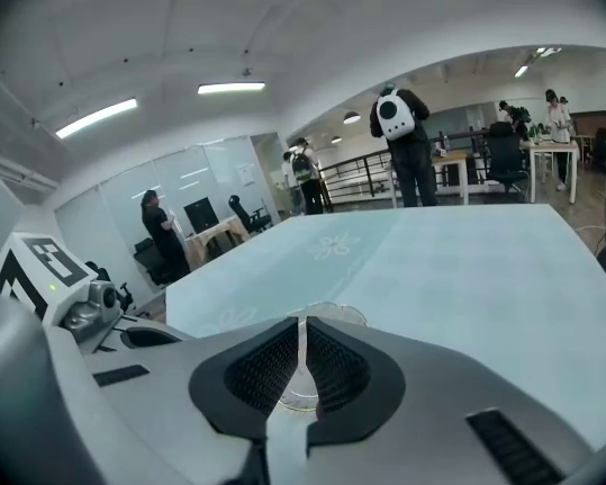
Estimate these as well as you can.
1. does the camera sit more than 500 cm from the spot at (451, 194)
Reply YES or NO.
NO.
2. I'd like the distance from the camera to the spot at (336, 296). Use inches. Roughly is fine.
Approx. 12 in.
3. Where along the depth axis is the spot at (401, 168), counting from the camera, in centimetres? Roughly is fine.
Approx. 155 cm.
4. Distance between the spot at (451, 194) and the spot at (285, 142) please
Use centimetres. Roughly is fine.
Approx. 386 cm.
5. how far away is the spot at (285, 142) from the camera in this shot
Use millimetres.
Approx. 3941 mm.
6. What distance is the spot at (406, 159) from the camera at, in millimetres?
Approx. 1461 mm.
